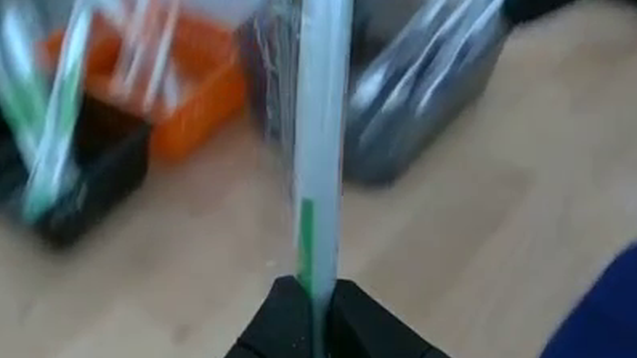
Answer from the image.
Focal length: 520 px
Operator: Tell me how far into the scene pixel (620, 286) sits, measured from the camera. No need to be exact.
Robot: 32 cm
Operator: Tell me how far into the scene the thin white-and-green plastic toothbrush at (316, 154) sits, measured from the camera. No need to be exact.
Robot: 10 cm
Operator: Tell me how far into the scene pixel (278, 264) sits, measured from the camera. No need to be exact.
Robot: 32 cm
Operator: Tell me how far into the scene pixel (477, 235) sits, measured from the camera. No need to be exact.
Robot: 34 cm
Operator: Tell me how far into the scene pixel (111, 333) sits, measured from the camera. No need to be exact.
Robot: 28 cm
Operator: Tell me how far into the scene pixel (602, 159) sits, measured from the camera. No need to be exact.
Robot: 39 cm
